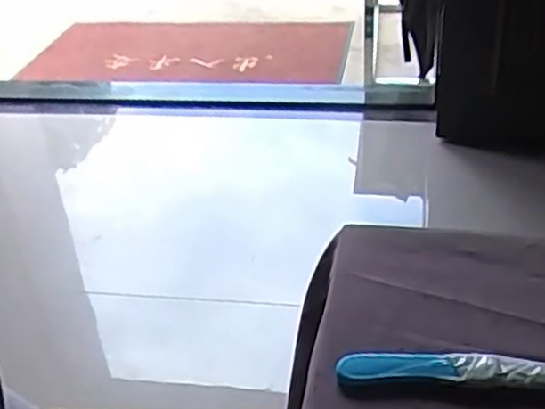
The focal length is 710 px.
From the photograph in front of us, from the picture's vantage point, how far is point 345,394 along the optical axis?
451 mm

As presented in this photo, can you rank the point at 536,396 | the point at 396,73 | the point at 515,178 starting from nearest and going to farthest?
the point at 536,396, the point at 515,178, the point at 396,73

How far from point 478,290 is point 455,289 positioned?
0.017 meters

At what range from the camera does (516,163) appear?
1.608m

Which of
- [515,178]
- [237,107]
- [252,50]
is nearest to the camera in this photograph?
[515,178]

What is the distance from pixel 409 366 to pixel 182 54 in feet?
6.943

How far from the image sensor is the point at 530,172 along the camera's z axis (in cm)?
161.3

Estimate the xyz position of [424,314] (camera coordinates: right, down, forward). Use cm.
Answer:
(10.8, 7.9, 50.2)

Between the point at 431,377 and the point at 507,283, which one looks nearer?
the point at 431,377

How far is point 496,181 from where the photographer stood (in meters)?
1.685

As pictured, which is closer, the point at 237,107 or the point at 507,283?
the point at 507,283

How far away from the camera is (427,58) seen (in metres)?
2.028

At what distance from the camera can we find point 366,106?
178.8cm

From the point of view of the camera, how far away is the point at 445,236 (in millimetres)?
565

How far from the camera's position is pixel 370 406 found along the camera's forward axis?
1.452 ft

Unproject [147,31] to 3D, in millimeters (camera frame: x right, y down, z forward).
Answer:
(-442, -612, 2538)

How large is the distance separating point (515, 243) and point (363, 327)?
149mm

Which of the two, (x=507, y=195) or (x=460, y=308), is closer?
(x=460, y=308)

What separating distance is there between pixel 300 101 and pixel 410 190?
37.7 centimetres

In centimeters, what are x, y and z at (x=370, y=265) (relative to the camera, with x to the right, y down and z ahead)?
(7.7, 4.8, 55.7)

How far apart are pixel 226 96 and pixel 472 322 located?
1.481 m

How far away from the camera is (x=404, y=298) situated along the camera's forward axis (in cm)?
52.0

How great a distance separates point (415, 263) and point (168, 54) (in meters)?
2.045
